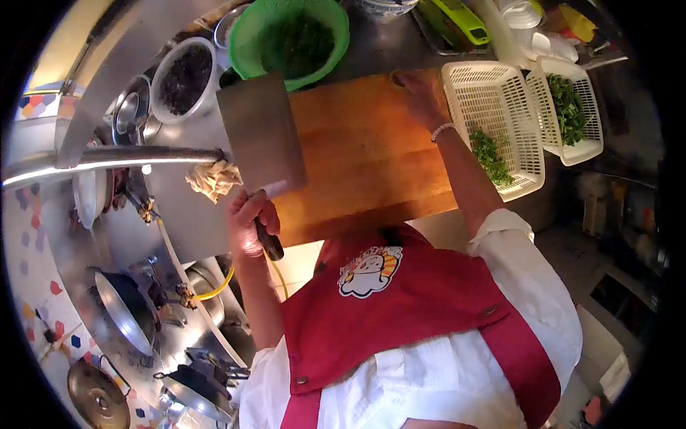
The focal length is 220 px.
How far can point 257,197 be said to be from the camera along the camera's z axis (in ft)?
1.020

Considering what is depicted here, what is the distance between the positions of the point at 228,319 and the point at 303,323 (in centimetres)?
97.1

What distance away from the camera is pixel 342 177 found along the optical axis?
48.1cm

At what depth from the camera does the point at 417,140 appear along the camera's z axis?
17.72 inches

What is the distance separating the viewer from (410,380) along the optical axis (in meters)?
0.127

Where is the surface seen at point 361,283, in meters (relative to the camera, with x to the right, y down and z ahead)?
(0.029, 0.088, 0.257)

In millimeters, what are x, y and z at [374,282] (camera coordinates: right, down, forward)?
(44, 85, 248)

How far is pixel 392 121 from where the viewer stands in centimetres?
45.3

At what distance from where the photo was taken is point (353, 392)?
0.444ft

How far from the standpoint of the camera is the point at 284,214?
0.500 m

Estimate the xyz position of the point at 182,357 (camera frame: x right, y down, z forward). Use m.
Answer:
(-0.951, 0.897, 0.864)

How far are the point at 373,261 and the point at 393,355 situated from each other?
0.489ft

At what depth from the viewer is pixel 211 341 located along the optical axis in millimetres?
773

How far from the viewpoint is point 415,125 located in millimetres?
444

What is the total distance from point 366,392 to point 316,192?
409 millimetres

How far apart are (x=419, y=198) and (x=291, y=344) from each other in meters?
0.393
